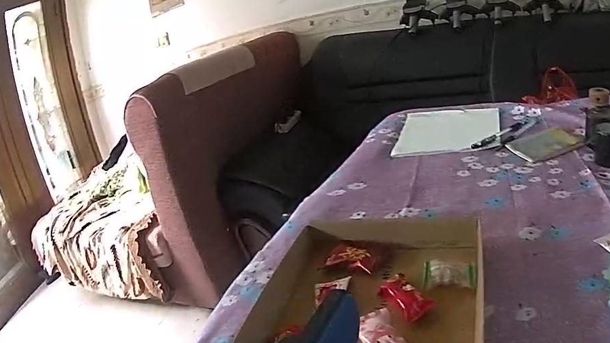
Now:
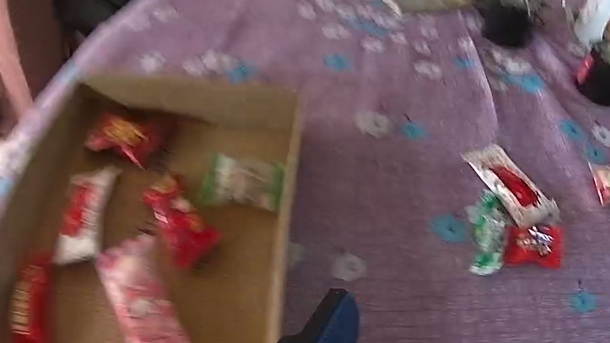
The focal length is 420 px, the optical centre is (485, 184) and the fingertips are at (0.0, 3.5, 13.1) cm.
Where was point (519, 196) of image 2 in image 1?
out of view
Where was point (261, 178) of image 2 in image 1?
[461, 269]
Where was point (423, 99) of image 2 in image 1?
[562, 214]
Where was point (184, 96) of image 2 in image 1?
[392, 229]
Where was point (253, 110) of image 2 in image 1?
[446, 234]
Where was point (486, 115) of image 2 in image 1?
[607, 214]
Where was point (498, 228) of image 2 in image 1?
out of view
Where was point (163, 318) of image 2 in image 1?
out of view
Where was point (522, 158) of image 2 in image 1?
out of view
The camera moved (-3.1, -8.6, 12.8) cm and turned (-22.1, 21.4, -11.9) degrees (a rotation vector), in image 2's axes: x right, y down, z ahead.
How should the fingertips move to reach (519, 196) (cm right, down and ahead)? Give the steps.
In image 1: out of view, so can't triangulate
Estimated depth ~ 30.4 cm
Right of the camera = (x - centre x) * depth / focal length = (519 - 485) * 30.4 / 420 = 2.5 cm
Down from the camera = (y - centre y) * depth / focal length = (196 - 184) * 30.4 / 420 = 0.9 cm
From the fingertips = (right, down, depth) - fingertips = (2.5, 0.9, 30.4) - (0.0, 3.5, 13.1) = (2.5, -2.6, 17.3) cm
Between the fingers? no
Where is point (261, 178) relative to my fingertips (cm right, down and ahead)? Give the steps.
In image 1: (461, 269)
Lens distortion: large, but it has little effect on this depth
Corrected for the turn = (461, 269) rotated by (22.1, -21.4, 11.9) degrees = (290, 79)
Shift in y = 79 - 178 = -99 px
Pixels from centre = 79 - 184 = -105 px
Depth = (focal length * move down - pixels from centre * move ahead) / shift = (420 * (-8.6) - (-105) * 12.8) / (-99) = (-3612 - (-1344)) / (-99) = -2268 / (-99) = 22.9 cm
Right of the camera ~ -13.6 cm
Down from the camera ~ -0.3 cm
From the fingertips = (right, down, depth) - fingertips = (-13.6, -0.3, 22.9) - (0.0, 3.5, 13.1) = (-13.6, -3.8, 9.8) cm
Between the fingers? no
